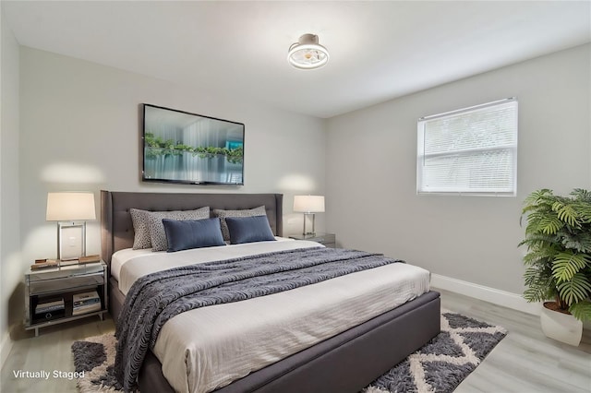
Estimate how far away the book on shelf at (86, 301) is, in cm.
258.4
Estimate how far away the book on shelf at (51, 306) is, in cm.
241.2
